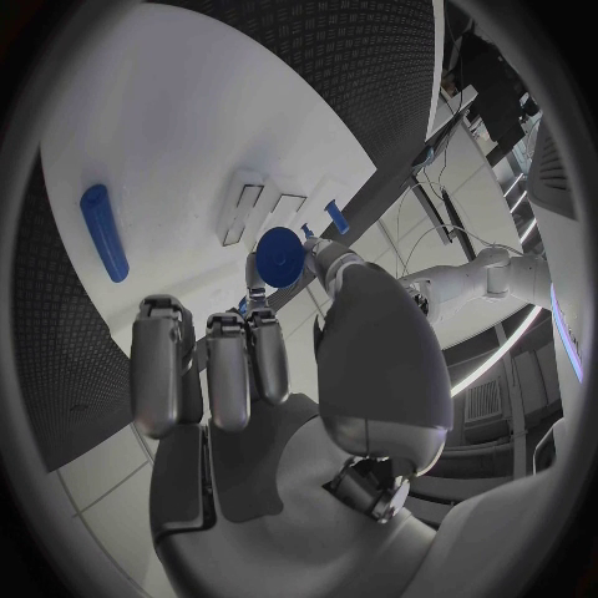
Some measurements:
Q1. In terms of distance to the camera, which is greater: the spot at pixel (213, 217) or the spot at pixel (358, 212)? Answer in a sentence.
A1. The spot at pixel (358, 212) is the more distant one.

Q2. Of the spot at pixel (181, 172) and the spot at pixel (305, 115), which has the smaller depth? Answer in a sentence.
A2. The spot at pixel (181, 172) is in front.

Q3. Estimate how far from the lens the spot at pixel (263, 191) is. (in mm) Tell me briefly.
A3. Looks like 120 mm.

Q4. From the camera, how far is the spot at pixel (251, 222), in mm? Tell me briefly.
A4. 138 mm or so.

Q5. Depth to the spot at pixel (365, 182), please. (in mm) Answer in a sentence.
A5. It's roughly 305 mm from the lens.

Q6. Distance between the spot at pixel (305, 115) and the spot at pixel (365, 182) please
(in mm) Tell me briefly.
A6. Best guess: 267 mm.

